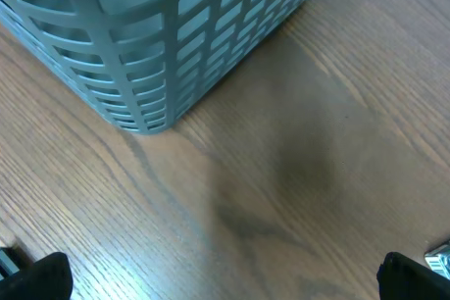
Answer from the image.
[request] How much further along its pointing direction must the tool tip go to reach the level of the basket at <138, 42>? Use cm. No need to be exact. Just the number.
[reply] 11
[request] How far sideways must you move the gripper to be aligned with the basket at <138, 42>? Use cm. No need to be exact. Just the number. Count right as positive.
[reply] -4
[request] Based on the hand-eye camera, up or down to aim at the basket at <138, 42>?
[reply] up
